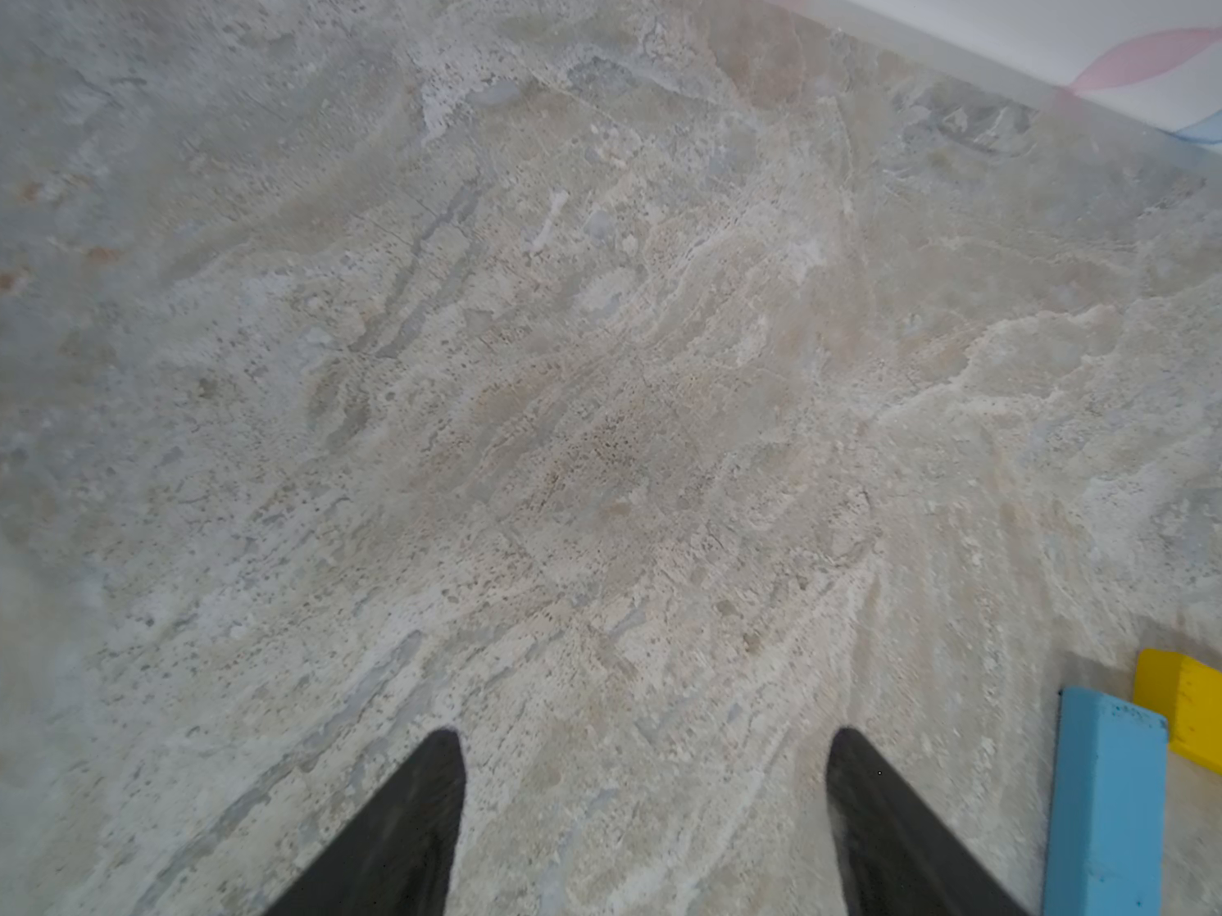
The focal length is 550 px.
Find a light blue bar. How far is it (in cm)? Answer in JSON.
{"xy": [1109, 789], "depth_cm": 18.0}
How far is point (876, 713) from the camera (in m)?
0.185
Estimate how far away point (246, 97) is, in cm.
18.7
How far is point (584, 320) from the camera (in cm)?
19.4
